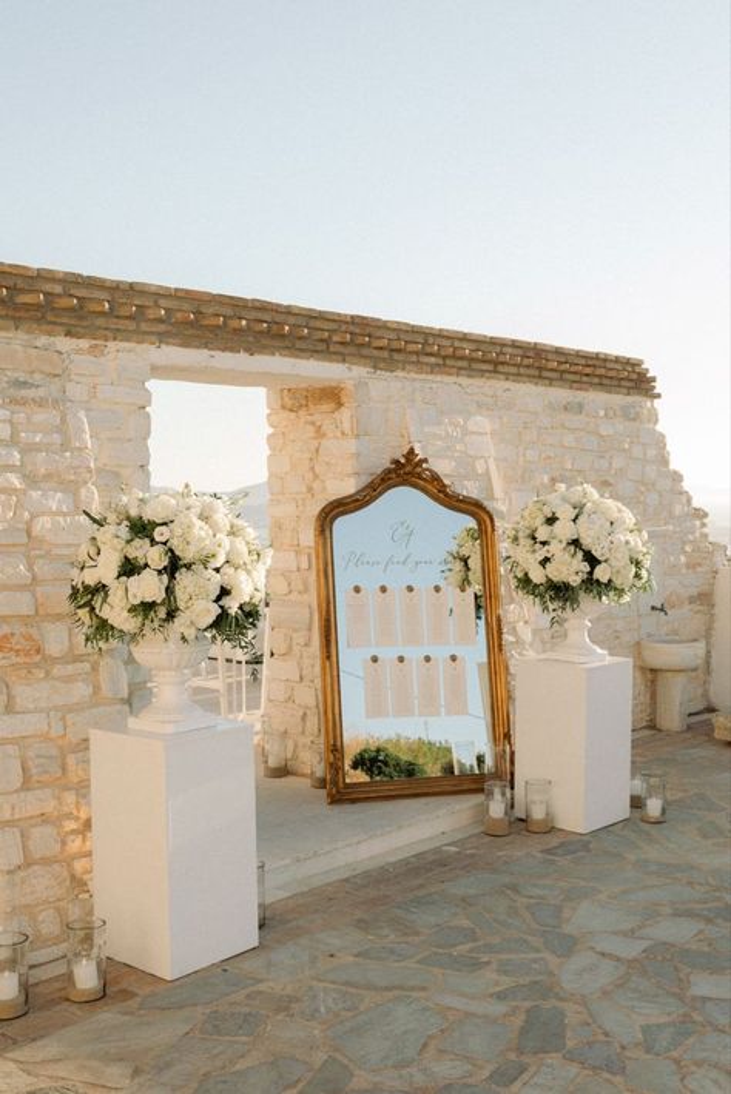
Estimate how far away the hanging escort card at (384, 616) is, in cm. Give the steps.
Endpoints: (384, 585), (386, 647)
Physical span ≈ 40.2 cm
Span in the image = √((386 − 384)² + (647 − 585)²) = 62 px
Focal length ≈ 1010 px
Distance from the camera = focal length × physical span ÷ span in the image = 1010 × 40.2 ÷ 62 = 654.9 cm
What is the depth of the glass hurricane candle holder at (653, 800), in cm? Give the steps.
Endpoints: (653, 777), (653, 824)
Physical span ≈ 29.5 cm
Span in the image = 824 − 777 = 47 px
Distance from the camera = focal length × physical span ÷ span in the image = 1010 × 29.5 ÷ 47 = 633.9 cm
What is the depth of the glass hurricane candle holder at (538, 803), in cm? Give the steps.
Endpoints: (536, 779), (539, 833)
Physical span ≈ 32.8 cm
Span in the image = √((539 − 536)² + (833 − 779)²) = 54 px
Distance from the camera = focal length × physical span ÷ span in the image = 1010 × 32.8 ÷ 54 = 613.5 cm
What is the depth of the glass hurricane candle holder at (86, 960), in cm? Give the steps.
Endpoints: (85, 919), (87, 1003)
Physical span ≈ 33.5 cm
Span in the image = √((87 − 85)² + (1003 − 919)²) = 84 px
Distance from the camera = focal length × physical span ÷ span in the image = 1010 × 33.5 ÷ 84 = 402.8 cm
